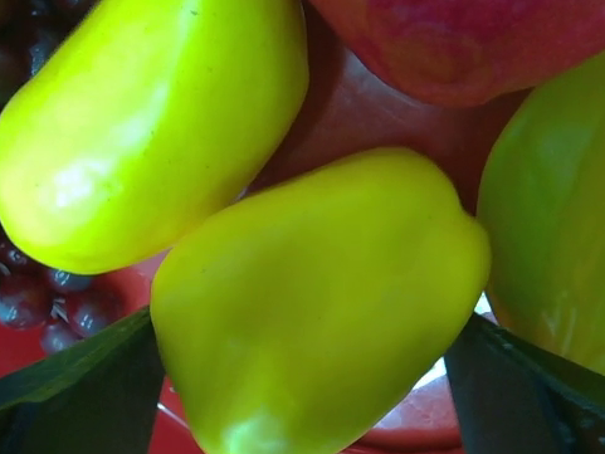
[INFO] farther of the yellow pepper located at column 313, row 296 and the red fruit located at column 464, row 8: the yellow pepper
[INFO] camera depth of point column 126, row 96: 10.7 centimetres
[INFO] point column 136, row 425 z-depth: 11.7 centimetres
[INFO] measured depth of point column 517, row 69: 8.3 centimetres
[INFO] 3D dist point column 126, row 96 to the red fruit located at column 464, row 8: 7.0 centimetres
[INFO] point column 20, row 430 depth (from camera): 7.1 centimetres
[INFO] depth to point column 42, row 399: 7.8 centimetres
